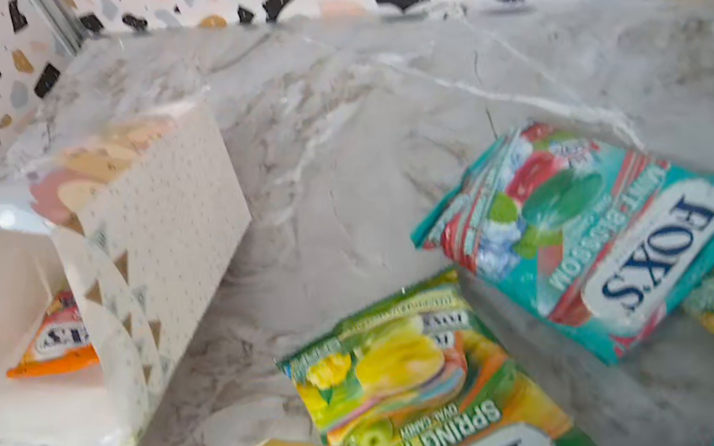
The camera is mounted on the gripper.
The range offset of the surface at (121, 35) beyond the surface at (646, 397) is 438 millimeters.
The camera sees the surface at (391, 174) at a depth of 480 millimeters.
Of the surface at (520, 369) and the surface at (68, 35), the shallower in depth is the surface at (520, 369).
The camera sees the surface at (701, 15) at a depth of 505 millimeters.
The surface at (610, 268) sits 362 millimeters from the camera.
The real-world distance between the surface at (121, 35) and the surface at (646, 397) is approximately 769 millimeters.
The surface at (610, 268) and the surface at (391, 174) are 178 millimeters apart.
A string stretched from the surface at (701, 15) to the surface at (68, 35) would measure 772 millimeters.
